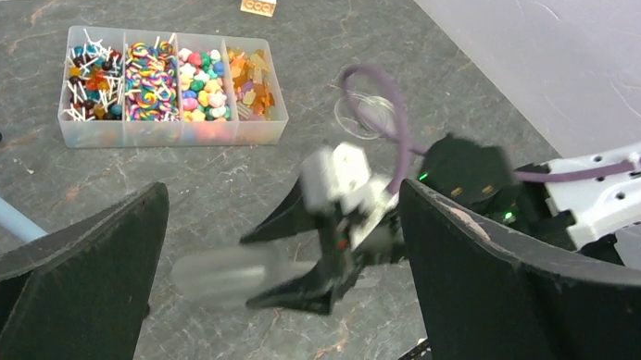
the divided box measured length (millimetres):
293
